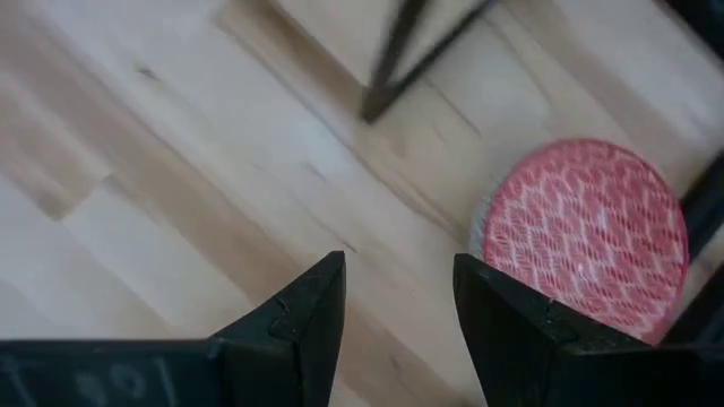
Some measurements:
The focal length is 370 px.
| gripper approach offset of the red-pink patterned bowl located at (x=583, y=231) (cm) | 9.2 |
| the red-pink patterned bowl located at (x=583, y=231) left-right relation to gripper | right |
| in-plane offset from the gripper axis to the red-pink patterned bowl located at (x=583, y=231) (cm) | right 11.1, down 2.9 |
